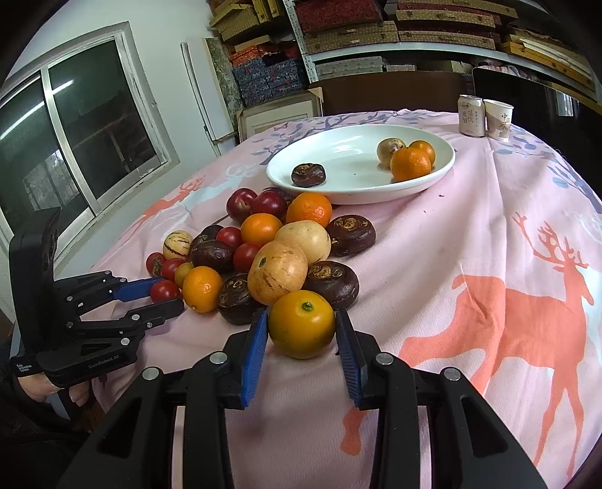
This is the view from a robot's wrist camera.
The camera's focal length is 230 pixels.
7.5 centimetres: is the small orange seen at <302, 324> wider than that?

no

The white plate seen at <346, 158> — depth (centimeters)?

33.0 centimetres

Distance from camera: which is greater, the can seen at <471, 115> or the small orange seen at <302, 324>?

the can

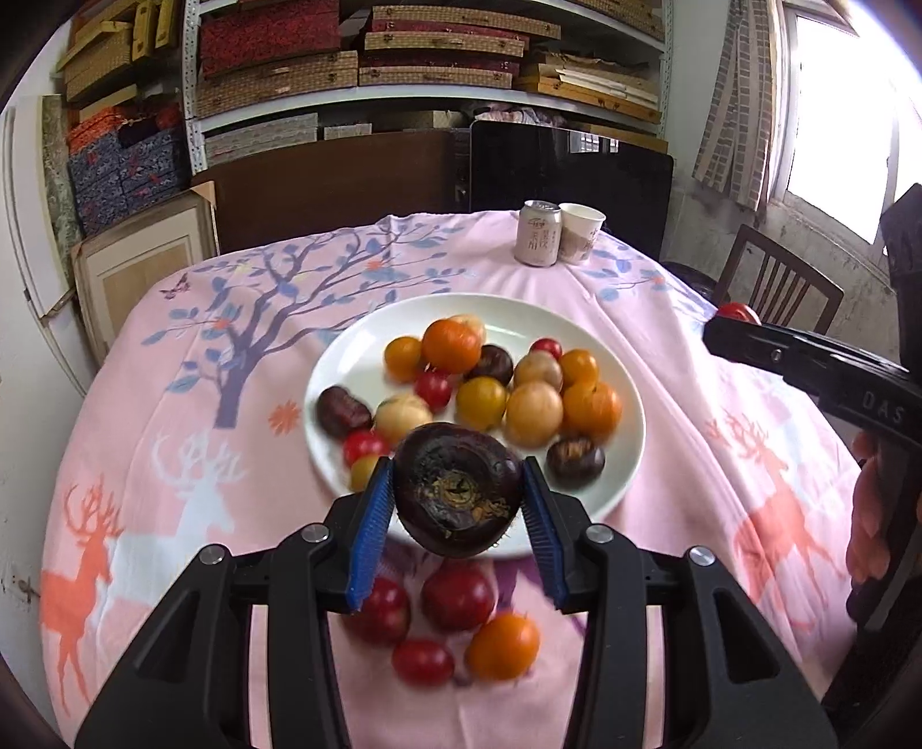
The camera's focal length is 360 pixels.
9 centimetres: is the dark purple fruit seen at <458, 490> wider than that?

no

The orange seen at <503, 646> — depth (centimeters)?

13.4 centimetres

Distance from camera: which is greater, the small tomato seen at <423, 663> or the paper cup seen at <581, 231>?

the paper cup

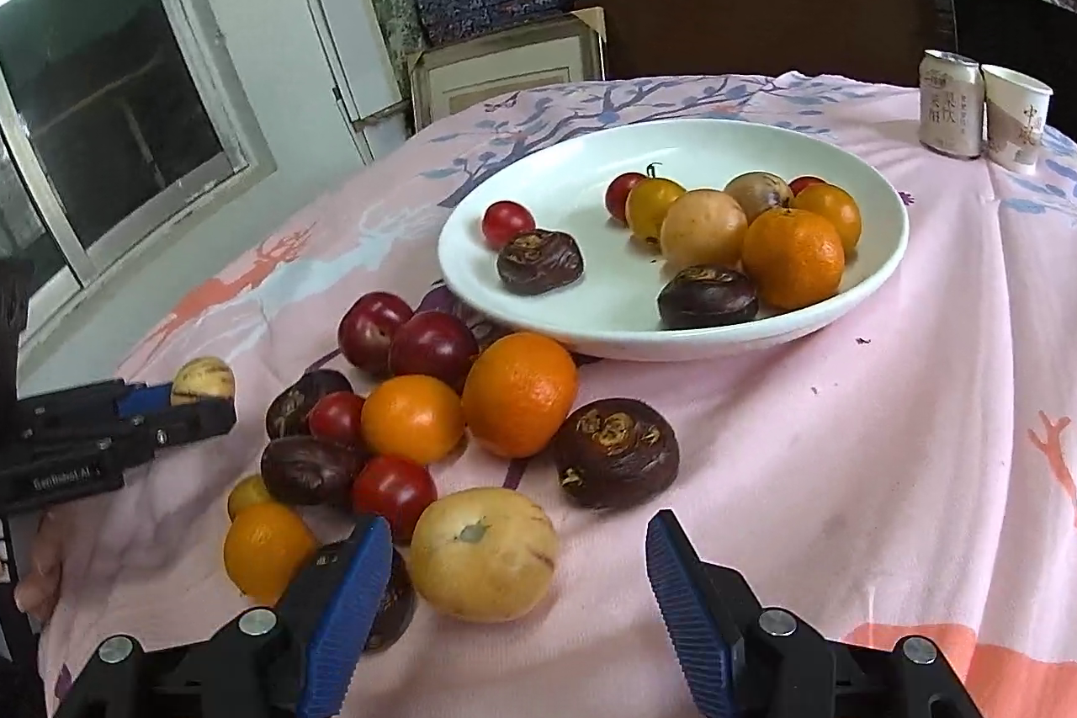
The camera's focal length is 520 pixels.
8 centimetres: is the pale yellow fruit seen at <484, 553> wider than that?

no

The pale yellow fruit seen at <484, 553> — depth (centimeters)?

13.3 centimetres

